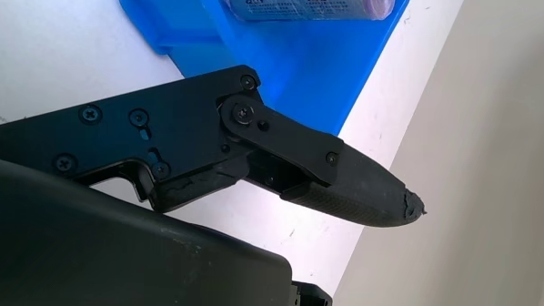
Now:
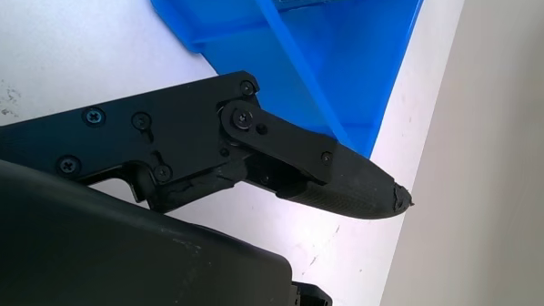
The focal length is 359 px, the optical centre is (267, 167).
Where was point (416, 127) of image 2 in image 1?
[385, 145]
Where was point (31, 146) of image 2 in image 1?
on the gripper
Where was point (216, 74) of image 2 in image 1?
[186, 75]
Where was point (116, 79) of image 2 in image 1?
[79, 71]
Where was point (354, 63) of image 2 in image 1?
[321, 79]
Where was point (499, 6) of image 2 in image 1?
[482, 38]
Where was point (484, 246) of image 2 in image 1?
[436, 265]
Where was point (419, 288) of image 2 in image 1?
[371, 298]
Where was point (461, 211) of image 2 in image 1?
[420, 230]
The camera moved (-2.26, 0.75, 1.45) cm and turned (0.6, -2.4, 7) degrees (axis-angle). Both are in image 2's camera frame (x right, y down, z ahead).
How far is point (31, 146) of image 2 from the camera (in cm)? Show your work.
Match in image 1: it moves with the camera, so can't triangulate
Depth ≈ 6.6 cm
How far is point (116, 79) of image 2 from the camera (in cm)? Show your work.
Match in image 1: (79, 71)
Lens distortion: small
Corrected for the turn = (79, 71) rotated by (-0.6, 2.4, -7) degrees = (88, 99)
Shift in x = 88 - 116 = -28 px
Pixels from centre = 88 - 267 = -179 px
Depth = (focal length × move right - pixels from centre × move ahead) / shift = (359 × (-2.26) - (-179) × 1.45) / (-28) = (-811.34 - (-259.55)) / (-28) = -551.79 / (-28) = 19.7 cm
